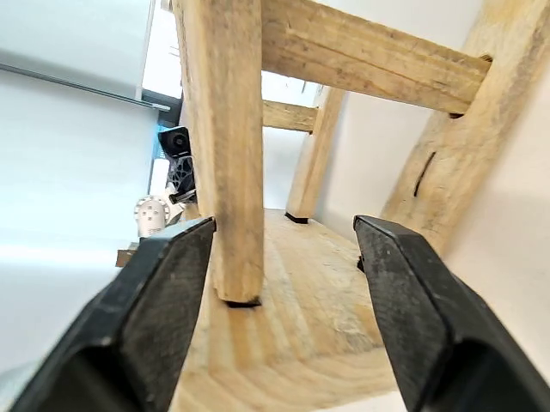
Nearer to camera: the leg at pixel (x=226, y=145), or the point at (x=276, y=291)?
Answer:
the leg at pixel (x=226, y=145)
depth check: the point at (x=316, y=212) beyond the point at (x=421, y=68)?
Answer:
yes
Which is nearest the camera out of the point at (x=422, y=281) and the point at (x=275, y=300)?
Answer:
the point at (x=422, y=281)
Checking: how far is the point at (x=443, y=269) from my camera right now?
Answer:
about 61 millimetres
Camera-to-point at (x=235, y=252) range?
Answer:
about 109 millimetres
